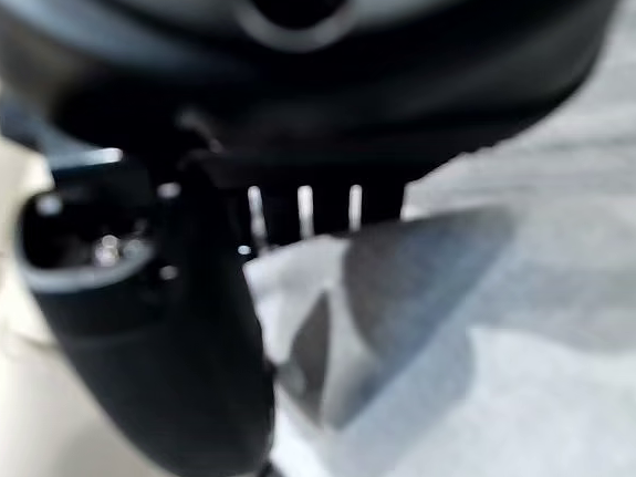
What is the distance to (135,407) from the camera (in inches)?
2.47

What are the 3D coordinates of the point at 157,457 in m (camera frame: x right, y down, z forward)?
(-0.035, 0.048, 0.072)

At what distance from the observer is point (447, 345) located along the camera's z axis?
81 mm

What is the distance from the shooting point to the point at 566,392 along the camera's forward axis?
0.07m

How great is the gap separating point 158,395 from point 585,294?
91 millimetres

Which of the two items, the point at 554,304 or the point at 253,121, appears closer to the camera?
the point at 253,121

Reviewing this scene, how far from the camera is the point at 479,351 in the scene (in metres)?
0.08

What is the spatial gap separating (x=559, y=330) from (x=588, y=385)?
1.2cm

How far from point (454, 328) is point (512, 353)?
13 mm

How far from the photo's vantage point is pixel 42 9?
3.8 cm

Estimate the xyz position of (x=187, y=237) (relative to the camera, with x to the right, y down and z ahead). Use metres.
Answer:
(-0.022, 0.000, 0.057)

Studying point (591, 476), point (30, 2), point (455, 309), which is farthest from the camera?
point (455, 309)

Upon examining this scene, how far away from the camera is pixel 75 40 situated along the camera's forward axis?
40 mm

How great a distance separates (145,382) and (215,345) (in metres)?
0.01

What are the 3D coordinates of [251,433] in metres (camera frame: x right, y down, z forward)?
(-0.015, 0.045, 0.076)

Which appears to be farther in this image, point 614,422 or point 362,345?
point 362,345

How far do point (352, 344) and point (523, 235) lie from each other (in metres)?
0.05

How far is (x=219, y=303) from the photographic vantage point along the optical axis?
0.06 m

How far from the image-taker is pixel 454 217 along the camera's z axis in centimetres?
9.4

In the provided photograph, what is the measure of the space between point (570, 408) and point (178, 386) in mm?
77

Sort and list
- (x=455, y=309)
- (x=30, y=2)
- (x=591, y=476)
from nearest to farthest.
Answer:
(x=30, y=2) → (x=591, y=476) → (x=455, y=309)

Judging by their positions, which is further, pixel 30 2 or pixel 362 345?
pixel 362 345

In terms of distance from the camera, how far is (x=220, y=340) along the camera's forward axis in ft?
0.21
